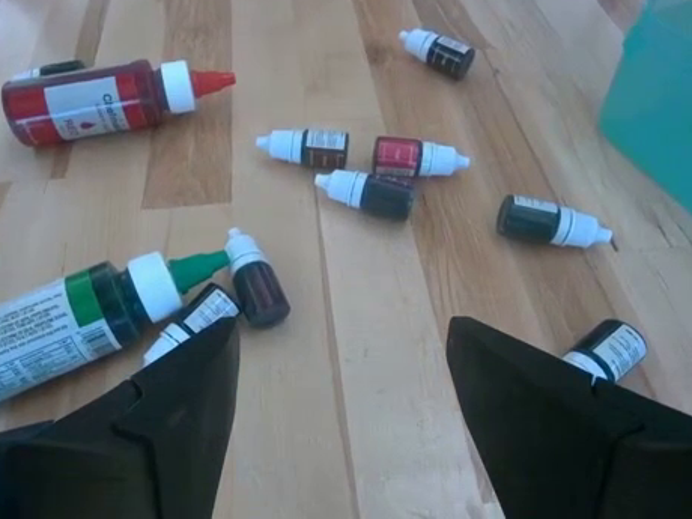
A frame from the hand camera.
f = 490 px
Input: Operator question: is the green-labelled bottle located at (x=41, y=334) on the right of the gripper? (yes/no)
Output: no
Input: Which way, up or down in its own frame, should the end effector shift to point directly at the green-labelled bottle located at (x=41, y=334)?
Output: down
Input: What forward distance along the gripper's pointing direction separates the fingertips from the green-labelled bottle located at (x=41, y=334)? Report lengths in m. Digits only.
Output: 0.059
